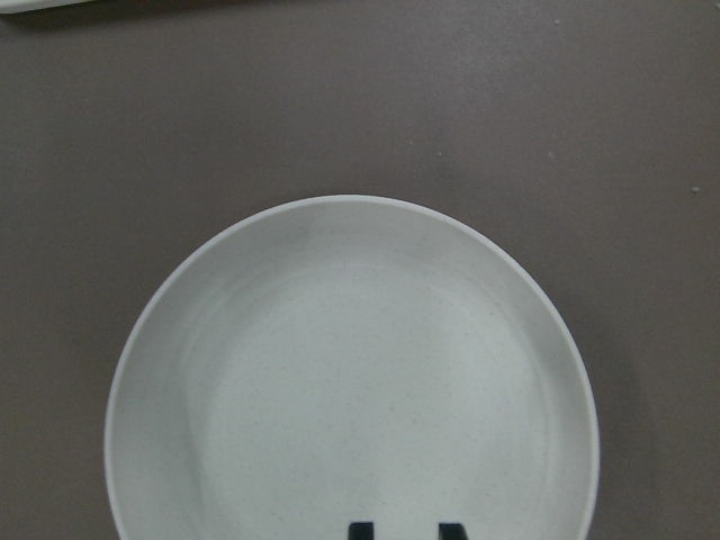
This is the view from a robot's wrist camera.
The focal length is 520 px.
The camera sees point column 323, row 458 at a depth of 23.4 centimeters.
The depth of point column 525, row 102 is 25.3 centimeters.
Measured in 3D, the distance from point column 93, row 268 to point column 91, row 381 is 5.5 centimeters.
Point column 241, row 205 lies at roughly 25.5 centimeters from the camera.
Point column 93, row 268 is at a depth of 25.6 centimeters.
The distance between the camera and point column 108, row 255 comes out to 25.6 centimeters.
Along the camera's viewing axis, point column 431, row 224 is 22.5 centimeters out.
